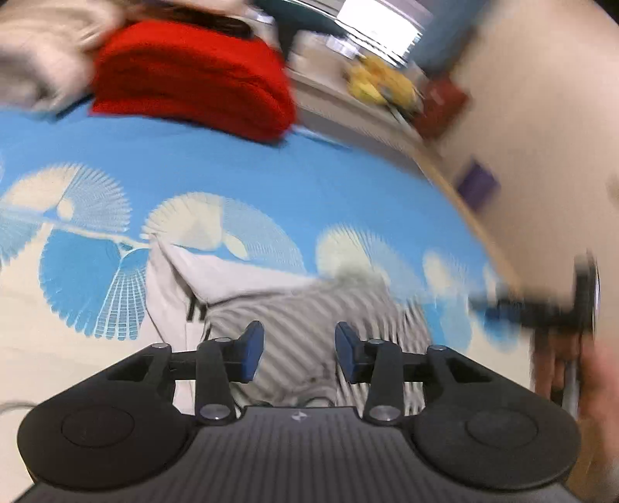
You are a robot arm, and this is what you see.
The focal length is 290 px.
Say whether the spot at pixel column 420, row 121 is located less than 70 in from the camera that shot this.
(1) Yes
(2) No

1

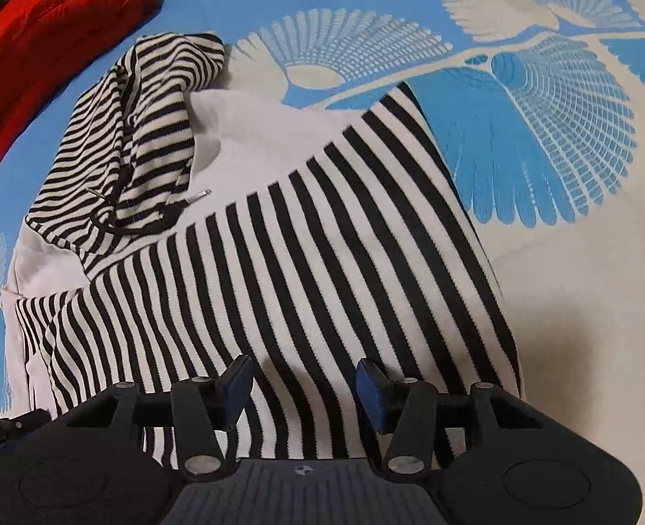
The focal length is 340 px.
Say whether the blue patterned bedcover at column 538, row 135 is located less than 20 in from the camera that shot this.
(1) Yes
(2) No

1

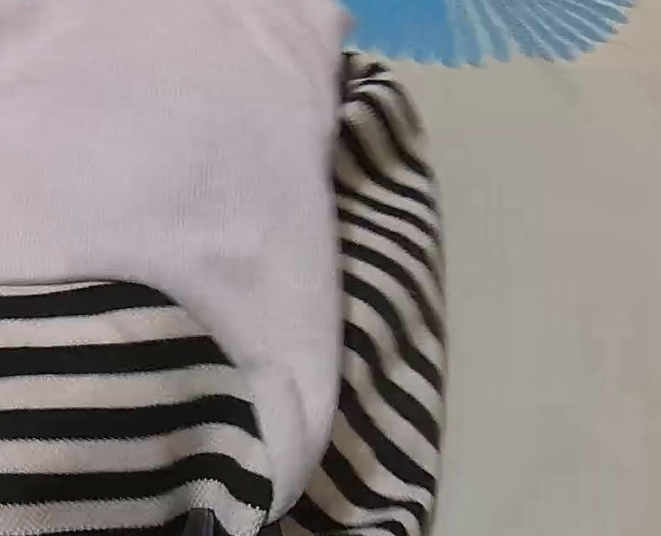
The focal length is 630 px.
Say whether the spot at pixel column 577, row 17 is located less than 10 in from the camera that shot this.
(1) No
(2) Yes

1

